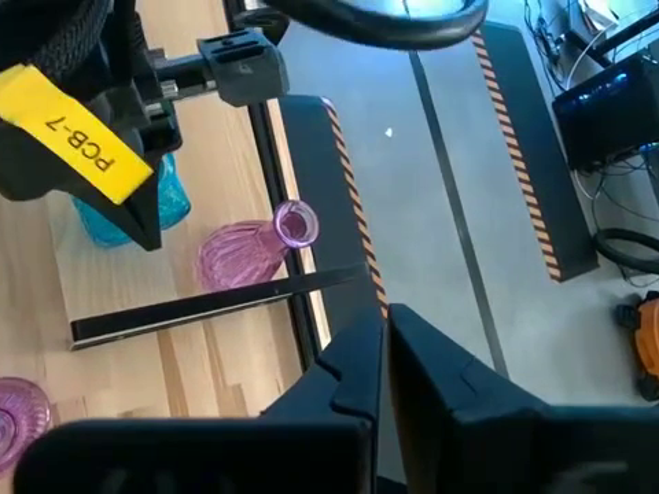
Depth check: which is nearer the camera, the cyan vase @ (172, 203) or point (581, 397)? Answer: The cyan vase @ (172, 203)
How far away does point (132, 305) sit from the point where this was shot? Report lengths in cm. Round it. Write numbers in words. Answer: Thirty-eight centimetres
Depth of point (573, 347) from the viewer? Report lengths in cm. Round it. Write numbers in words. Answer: Two hundred fourteen centimetres
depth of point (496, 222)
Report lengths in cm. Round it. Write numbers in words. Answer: Two hundred six centimetres
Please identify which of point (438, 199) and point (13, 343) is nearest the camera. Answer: Point (13, 343)
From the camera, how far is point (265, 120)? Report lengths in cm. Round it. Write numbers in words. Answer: Fifty-two centimetres
